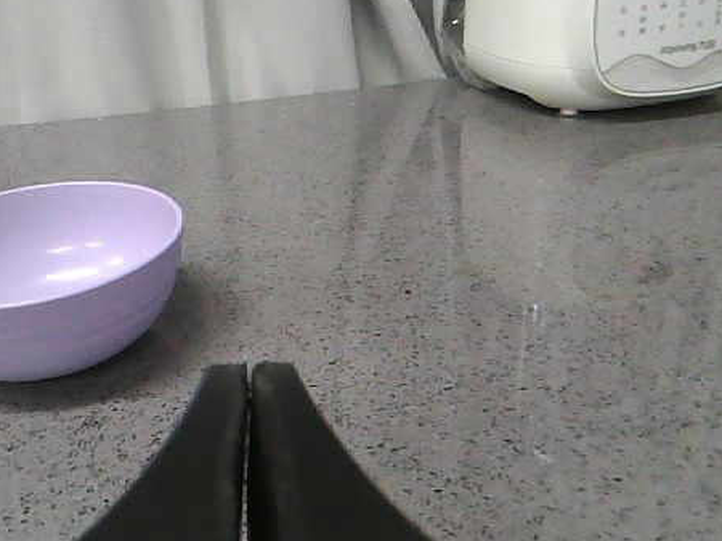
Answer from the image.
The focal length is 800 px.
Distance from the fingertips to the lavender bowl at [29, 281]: 305 mm.
